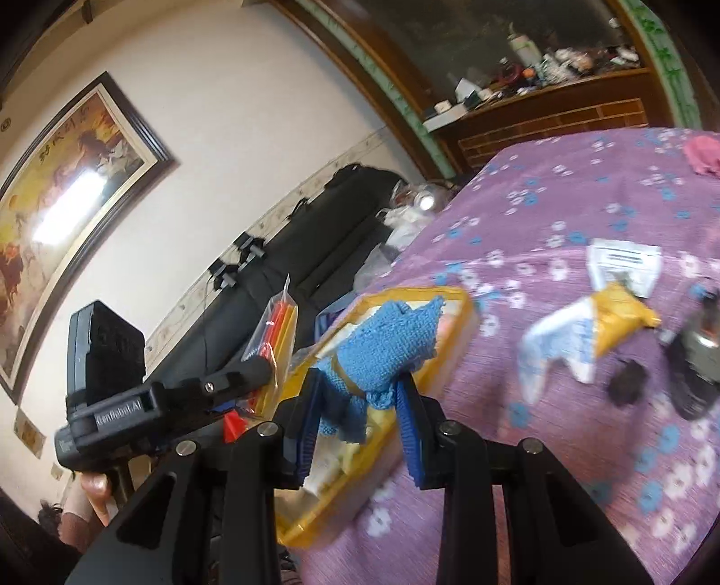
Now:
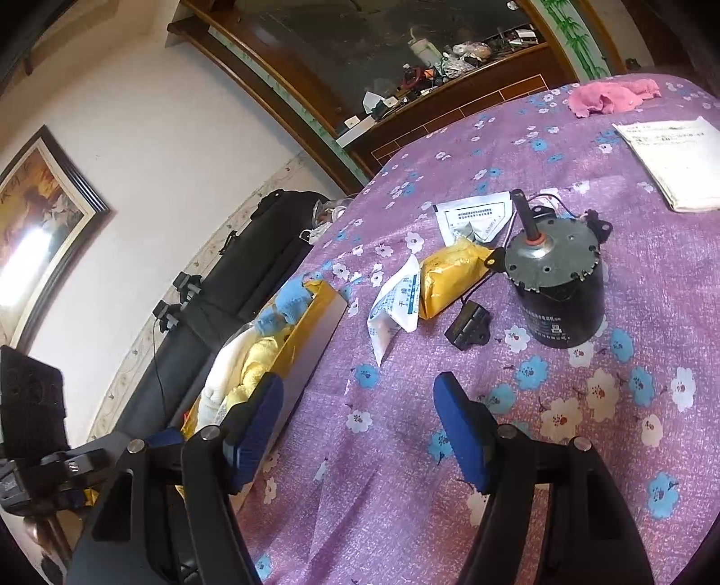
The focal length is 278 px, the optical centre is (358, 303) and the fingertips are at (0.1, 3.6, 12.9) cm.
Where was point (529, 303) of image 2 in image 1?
[689, 382]
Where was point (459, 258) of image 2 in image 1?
[626, 311]
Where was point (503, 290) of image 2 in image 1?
[653, 352]
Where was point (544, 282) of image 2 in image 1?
[711, 371]
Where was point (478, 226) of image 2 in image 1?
[634, 276]
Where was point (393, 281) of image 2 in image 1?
[560, 317]
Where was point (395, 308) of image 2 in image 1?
[572, 354]
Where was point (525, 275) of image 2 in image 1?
[702, 362]
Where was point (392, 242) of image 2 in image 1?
[537, 262]
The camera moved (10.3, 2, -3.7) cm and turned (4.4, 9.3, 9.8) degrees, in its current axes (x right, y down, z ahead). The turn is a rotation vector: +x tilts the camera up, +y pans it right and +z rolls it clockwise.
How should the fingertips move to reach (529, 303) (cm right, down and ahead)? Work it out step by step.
Match in image 1: (689, 382)
Lens distortion: too large to triangulate
Depth ≈ 12.7 cm
Right of the camera ≈ 9.1 cm
Down from the camera ≈ 0.0 cm
Offset = (right, down, depth) - fingertips = (9.1, 0.0, 12.7) - (0.1, 3.6, 12.9) = (9.0, -3.6, -0.2) cm
Between the fingers? no
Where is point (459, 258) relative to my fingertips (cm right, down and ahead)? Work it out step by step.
Match in image 1: (626, 311)
Lens distortion: too large to triangulate
Depth ≈ 21.0 cm
Right of the camera ≈ 8.1 cm
Down from the camera ≈ -3.6 cm
Offset = (right, down, depth) - fingertips = (8.1, -3.6, 21.0) - (0.1, 3.6, 12.9) = (8.0, -7.2, 8.1) cm
Between the fingers? no
